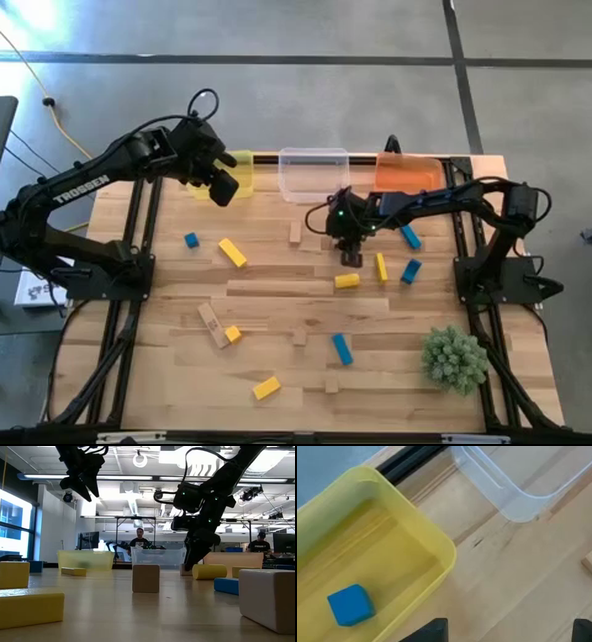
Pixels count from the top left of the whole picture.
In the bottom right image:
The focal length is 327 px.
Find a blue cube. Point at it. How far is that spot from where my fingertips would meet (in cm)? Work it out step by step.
Where the fingertips would meet: pixel (517, 635), depth ≈ 11.0 cm
Blue cube: pixel (350, 605), depth ≈ 29.3 cm
Ahead = object depth − fingertip depth = 29.3 − 11.0 = 18.3 cm
Right of the fingertips ≈ -13.2 cm
Down from the fingertips ≈ 0.5 cm
Straight-line distance = √(ahead² + right² + down²) = √(18.3² + (-13.2)² + 0.5²) = 22.6 cm
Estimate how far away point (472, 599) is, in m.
0.34
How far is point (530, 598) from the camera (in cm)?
34.2
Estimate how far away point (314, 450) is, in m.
1.23
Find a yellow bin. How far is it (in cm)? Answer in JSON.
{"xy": [323, 612], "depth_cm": 31.7}
